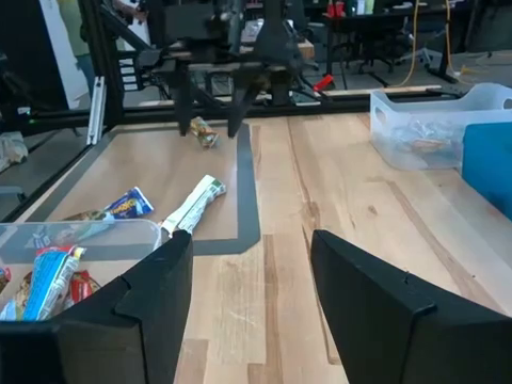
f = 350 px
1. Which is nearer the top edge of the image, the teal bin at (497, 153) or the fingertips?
The teal bin at (497, 153) is nearer the top of the image than the fingertips.
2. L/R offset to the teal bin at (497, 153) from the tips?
Compared with the fingertips, the teal bin sits off to the side by 280 mm right.
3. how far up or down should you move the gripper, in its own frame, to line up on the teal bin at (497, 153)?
The up/down offset of the teal bin at (497, 153) from the tool axis, in gripper coordinates, is 36 mm down.
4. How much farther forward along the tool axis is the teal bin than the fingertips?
The forward offset of the teal bin from the gripper's fingertips along the tool axis is 264 mm.
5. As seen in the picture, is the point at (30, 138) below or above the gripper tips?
In the picture, the point at (30, 138) is above the gripper tips.
